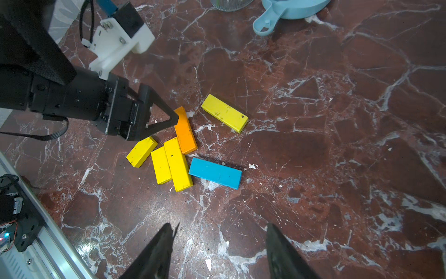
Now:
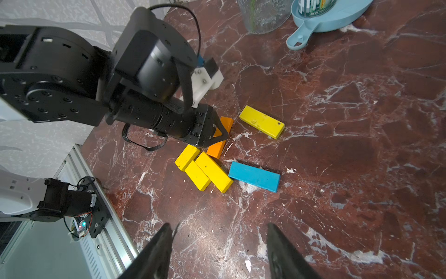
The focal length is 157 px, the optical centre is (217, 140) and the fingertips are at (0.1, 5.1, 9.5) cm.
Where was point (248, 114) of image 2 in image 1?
[211, 103]
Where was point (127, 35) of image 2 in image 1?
out of view
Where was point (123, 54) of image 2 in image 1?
out of view
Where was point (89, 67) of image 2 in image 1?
out of view
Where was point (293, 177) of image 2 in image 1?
[255, 172]
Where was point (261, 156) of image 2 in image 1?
[224, 151]
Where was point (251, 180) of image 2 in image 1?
[213, 177]
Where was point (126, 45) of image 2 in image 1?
out of view
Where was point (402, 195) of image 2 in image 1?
[345, 188]
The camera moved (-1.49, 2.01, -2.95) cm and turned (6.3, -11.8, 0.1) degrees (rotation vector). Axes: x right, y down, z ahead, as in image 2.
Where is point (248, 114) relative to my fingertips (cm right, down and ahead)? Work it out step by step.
In image 1: (211, 103)
Lens distortion: small
Corrected for the turn = (211, 103) rotated by (-6.3, 11.8, -0.1) degrees = (243, 121)
Shift in y = 121 - 114 = 7 px, too small to triangulate
Depth by eye ≈ 32.9 cm
Right of the camera ≈ 6.5 cm
Down from the camera ≈ -5.1 cm
Offset = (right, down, depth) - fingertips = (6.5, -5.1, 32.9) - (0.1, 5.1, 9.5) = (6.4, -10.2, 23.4) cm
Between the fingers? no
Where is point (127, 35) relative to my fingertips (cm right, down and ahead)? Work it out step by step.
In image 1: out of view, so can't triangulate
Depth by eye ≈ 15.3 cm
Right of the camera ≈ -8.8 cm
Down from the camera ≈ -9.5 cm
Offset = (right, down, depth) - fingertips = (-8.8, -9.5, 15.3) - (0.1, 5.1, 9.5) = (-8.9, -14.6, 5.8) cm
Between the fingers? no
